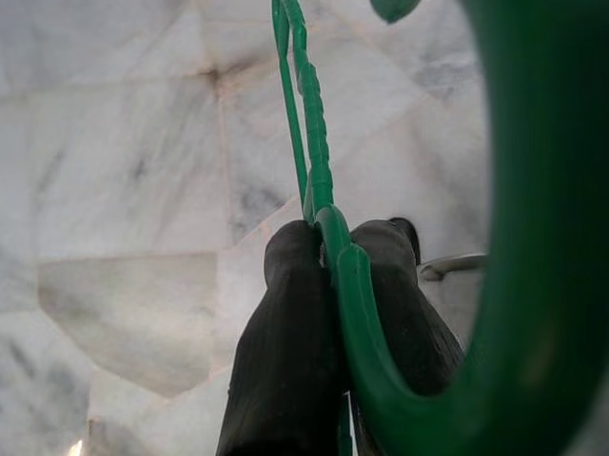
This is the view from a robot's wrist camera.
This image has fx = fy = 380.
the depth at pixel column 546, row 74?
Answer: 78 mm
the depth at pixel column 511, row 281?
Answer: 77 mm
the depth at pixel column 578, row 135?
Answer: 74 mm
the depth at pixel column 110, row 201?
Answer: 681 mm
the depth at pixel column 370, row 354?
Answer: 65 mm
